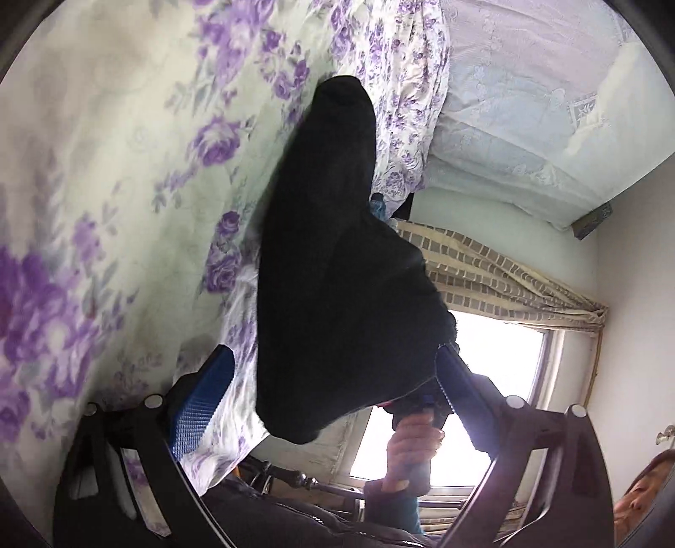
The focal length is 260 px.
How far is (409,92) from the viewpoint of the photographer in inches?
21.74

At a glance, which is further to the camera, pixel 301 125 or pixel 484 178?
pixel 484 178

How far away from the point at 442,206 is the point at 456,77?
68.1 cm

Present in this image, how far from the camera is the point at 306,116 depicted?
12.7 cm

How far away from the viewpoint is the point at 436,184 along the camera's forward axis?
3.605 feet

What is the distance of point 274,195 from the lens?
12.0 cm

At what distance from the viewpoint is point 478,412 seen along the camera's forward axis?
0.070 metres

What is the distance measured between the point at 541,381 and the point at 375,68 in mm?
1645

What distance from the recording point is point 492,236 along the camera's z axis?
1091 mm

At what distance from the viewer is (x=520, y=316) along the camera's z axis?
0.984 metres

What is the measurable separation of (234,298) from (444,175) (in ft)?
3.895

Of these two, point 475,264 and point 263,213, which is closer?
point 263,213

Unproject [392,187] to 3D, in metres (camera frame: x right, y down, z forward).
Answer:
(0.220, -0.341, 0.924)

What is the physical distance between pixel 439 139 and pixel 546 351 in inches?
50.94

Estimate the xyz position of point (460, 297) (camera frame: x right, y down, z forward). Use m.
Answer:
(0.557, 0.088, 1.042)

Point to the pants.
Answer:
[338,270]

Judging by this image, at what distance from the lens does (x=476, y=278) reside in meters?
0.977

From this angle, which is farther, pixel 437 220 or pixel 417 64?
pixel 437 220
